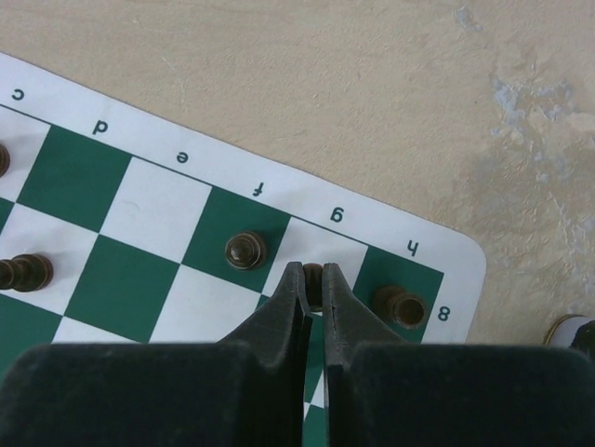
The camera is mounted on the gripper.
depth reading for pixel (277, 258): 0.18 meters
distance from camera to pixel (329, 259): 0.18 meters
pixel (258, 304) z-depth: 0.18 meters
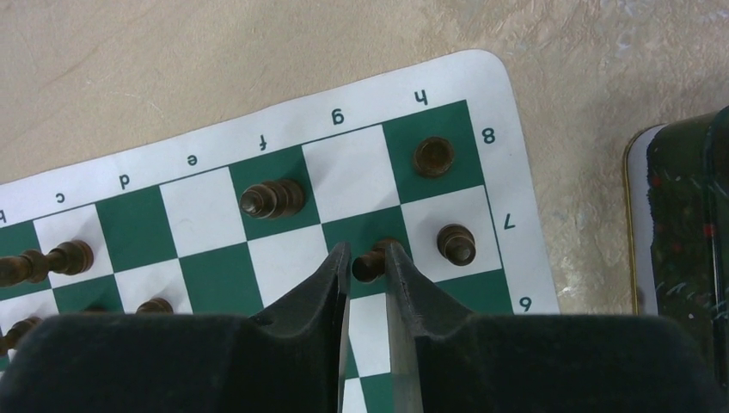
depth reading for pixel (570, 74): 0.15 meters
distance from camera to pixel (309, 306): 0.08 meters
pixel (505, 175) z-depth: 0.16 meters
